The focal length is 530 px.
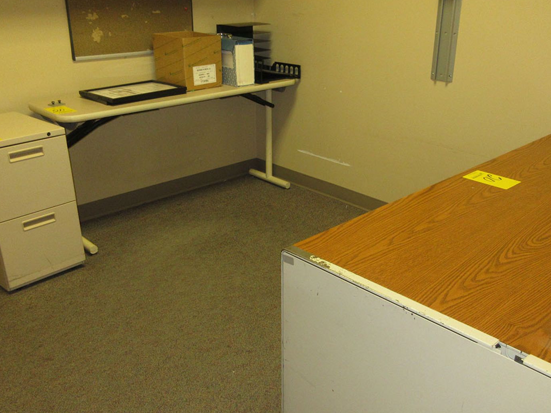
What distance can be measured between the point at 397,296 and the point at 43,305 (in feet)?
6.34

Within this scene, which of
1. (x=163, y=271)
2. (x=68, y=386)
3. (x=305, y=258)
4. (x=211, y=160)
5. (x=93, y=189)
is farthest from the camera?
(x=211, y=160)

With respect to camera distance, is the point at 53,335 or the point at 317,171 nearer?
the point at 53,335

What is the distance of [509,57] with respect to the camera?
2.56 m

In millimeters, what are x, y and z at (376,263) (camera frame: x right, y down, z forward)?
(230, 129, 1192)

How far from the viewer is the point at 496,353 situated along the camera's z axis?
90cm

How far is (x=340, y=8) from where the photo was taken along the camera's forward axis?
3212mm

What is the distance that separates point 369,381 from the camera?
1.16 meters

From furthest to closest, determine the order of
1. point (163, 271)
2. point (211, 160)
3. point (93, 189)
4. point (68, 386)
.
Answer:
point (211, 160)
point (93, 189)
point (163, 271)
point (68, 386)

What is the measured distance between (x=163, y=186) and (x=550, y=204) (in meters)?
2.65

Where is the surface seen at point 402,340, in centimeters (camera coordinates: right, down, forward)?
(26, 27, 106)

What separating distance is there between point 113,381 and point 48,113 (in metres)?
1.35

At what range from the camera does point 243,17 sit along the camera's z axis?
12.3 feet

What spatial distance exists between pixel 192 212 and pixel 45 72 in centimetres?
114

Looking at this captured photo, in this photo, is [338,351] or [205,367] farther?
[205,367]

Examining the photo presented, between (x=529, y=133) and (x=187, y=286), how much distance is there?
1.85 meters

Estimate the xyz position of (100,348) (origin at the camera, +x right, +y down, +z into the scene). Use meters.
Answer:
(-0.71, 0.58, 2.18)

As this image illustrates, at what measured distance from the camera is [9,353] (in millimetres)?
2158

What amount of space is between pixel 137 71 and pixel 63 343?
1.76m

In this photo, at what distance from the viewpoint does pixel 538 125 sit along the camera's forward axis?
2.54m

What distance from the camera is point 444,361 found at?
0.99 meters

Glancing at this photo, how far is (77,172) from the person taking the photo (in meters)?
3.20
